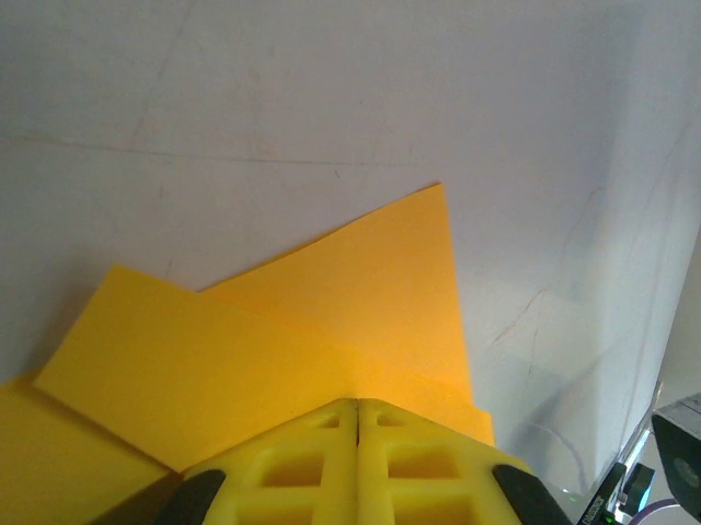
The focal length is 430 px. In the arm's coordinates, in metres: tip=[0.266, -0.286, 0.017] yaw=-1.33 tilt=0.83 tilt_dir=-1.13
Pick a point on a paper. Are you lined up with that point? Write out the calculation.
Paper: pixel (330, 317)
Spot straight below the gripper: (350, 417)
Error right in the picture ~ -0.005 m
Error up in the picture ~ 0.027 m
Picture right, in the arm's axes = (cos(yaw), sin(yaw)) = (cos(-1.33), sin(-1.33)) = (0.238, -0.971)
Picture up, in the arm's axes = (-sin(yaw), cos(yaw)) = (0.971, 0.238)
Move = error right * picture right + error up * picture up = -0.005 * (0.238, -0.971) + 0.027 * (0.971, 0.238) = (0.025, 0.011) m
Target = tip + move = (0.266, -0.286) + (0.025, 0.011) = (0.291, -0.275) m
Distance to move = sqrt(0.025**2 + 0.011**2) = 0.027 m
Lined up (within 0.02 m)? 0.027 >= 0.02, so no
